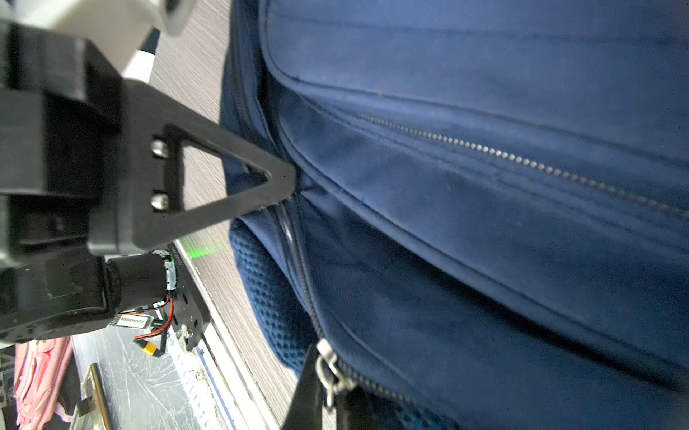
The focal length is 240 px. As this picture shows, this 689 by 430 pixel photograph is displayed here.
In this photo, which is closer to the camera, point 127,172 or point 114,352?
point 127,172

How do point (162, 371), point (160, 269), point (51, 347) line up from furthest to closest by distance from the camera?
point (51, 347) > point (162, 371) > point (160, 269)

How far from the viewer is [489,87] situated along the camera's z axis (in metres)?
0.074

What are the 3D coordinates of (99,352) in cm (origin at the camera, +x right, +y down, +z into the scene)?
(-48.5, 26.8, 50.7)

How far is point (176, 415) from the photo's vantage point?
0.335m

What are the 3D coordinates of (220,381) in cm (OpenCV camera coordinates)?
(-12.9, 18.2, 28.4)

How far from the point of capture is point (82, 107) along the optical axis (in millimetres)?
80

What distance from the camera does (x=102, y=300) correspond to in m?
0.252

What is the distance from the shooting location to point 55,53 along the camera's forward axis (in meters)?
0.075

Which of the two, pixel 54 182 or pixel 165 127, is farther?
pixel 165 127

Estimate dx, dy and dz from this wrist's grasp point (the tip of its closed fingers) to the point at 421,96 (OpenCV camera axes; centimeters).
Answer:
(3.2, -8.9, -1.1)

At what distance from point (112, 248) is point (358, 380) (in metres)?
0.107

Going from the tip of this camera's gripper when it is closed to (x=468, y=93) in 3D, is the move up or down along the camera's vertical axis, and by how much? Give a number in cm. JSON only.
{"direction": "up", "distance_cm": 8.7}

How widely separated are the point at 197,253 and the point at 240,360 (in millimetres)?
136

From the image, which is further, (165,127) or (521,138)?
(165,127)

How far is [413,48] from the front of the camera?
0.087 meters

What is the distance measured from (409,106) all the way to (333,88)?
0.121 ft

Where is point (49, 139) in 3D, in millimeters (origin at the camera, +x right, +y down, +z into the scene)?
(-89, -23, 76)

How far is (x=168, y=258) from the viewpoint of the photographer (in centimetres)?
32.4

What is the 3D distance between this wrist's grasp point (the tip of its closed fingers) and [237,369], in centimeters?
23.0

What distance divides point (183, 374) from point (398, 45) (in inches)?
16.30

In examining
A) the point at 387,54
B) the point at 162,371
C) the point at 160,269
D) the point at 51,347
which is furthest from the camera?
the point at 51,347

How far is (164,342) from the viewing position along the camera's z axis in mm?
334

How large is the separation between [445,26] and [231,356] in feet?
1.051

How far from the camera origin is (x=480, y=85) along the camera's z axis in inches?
2.95

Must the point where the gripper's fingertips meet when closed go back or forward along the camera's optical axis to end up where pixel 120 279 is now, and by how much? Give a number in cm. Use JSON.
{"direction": "forward", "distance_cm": 18.2}

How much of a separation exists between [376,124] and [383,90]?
0.013 metres
